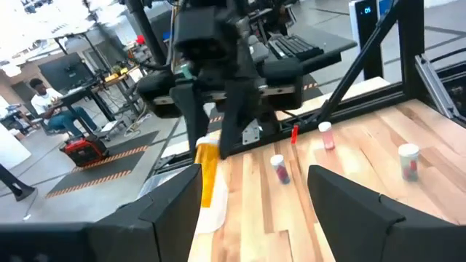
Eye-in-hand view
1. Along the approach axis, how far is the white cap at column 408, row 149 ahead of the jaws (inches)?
Looks like 9.6 in.
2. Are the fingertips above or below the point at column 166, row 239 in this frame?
In the frame, the fingertips are above the point at column 166, row 239.
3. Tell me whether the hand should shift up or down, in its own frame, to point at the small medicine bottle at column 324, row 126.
It's down.
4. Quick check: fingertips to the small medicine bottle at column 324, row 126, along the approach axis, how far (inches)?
15.5 in more.
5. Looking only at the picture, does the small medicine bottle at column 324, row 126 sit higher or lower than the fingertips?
The small medicine bottle at column 324, row 126 is higher in the picture.
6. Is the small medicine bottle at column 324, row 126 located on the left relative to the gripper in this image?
Nope.
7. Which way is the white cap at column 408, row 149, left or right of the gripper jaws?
I'm going with right.
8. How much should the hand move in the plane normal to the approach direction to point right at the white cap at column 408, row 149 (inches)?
Shift 10.4 in right and 3.8 in down.
